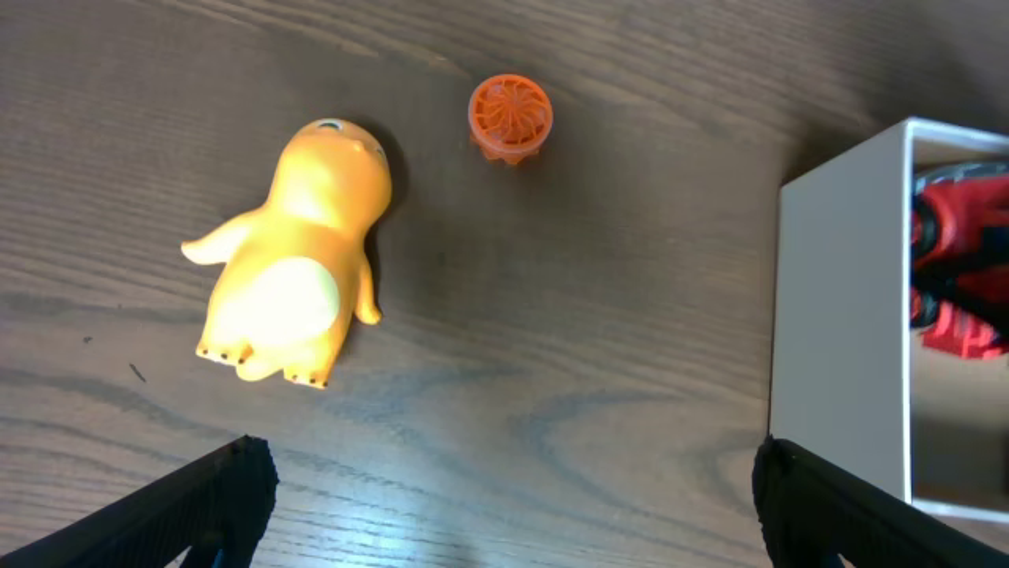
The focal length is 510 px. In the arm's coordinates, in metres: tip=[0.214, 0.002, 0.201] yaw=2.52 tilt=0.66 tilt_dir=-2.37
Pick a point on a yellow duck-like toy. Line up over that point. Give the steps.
Yellow duck-like toy: pixel (292, 289)
Going straight down, the gripper lands at: (458, 409)
Error right in the image: about -0.081 m
Error up in the image: about 0.058 m
Image right, in the arm's axes = (cos(yaw), sin(yaw)) = (cos(2.52), sin(2.52)) = (-0.813, 0.582)
Image up, in the arm's axes = (-sin(yaw), cos(yaw)) = (-0.582, -0.813)
Move = error right * image right + error up * image up = -0.081 * (-0.813, 0.582) + 0.058 * (-0.582, -0.813) = (0.032, -0.094) m
Target = tip + move = (0.214, 0.002) + (0.032, -0.094) = (0.246, -0.092) m
Distance to move = sqrt(0.032^2 + (-0.094)^2) = 0.099 m
Lined up before the move (within 0.02 m)? 0.099 >= 0.02, so no
